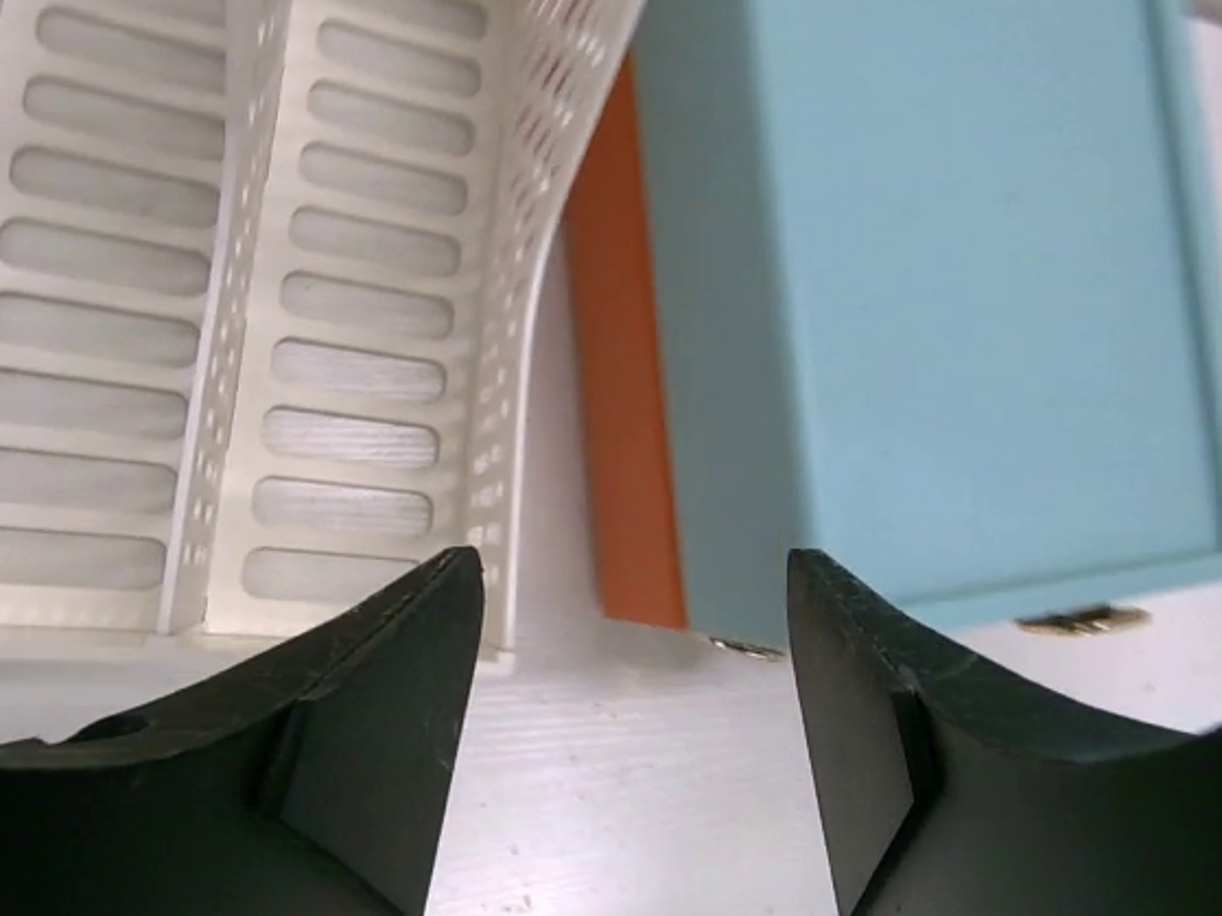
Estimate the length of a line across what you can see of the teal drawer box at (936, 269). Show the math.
Physical span ≈ 17.0 cm
Opposite edges: (658, 297), (1215, 243)
Span in pixels = sqrt((1215 - 658)^2 + (297 - 243)^2) = 560 px
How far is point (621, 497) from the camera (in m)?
0.29
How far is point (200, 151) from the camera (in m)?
0.28
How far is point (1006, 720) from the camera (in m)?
0.07
